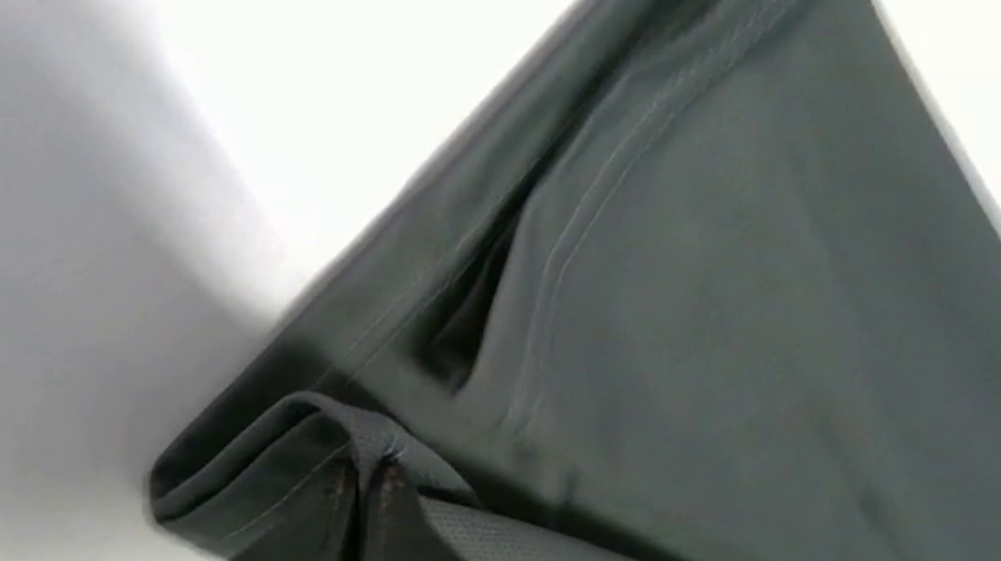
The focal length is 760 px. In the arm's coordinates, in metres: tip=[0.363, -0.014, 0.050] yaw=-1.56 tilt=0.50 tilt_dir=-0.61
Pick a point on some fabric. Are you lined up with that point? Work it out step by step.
Fabric: pixel (679, 321)
Where the gripper would land: (341, 411)
Gap right in the picture ≈ 0.085 m
Gap up in the picture ≈ 0.010 m
Picture right, in the arm's axes = (cos(yaw), sin(yaw)) = (cos(-1.56), sin(-1.56)) = (0.011, -1.000)
Picture up, in the arm's axes = (-sin(yaw), cos(yaw)) = (1.000, 0.011)
Move = gap right * picture right + gap up * picture up = 0.085 * (0.011, -1.000) + 0.010 * (1.000, 0.011) = (0.011, -0.085) m
Goal = tip + move = (0.363, -0.014) + (0.011, -0.085) = (0.374, -0.099) m
Length of the move = sqrt(0.011^2 + (-0.085)^2) = 0.086 m
Lined up (within 0.02 m)? 0.086 >= 0.02, so no
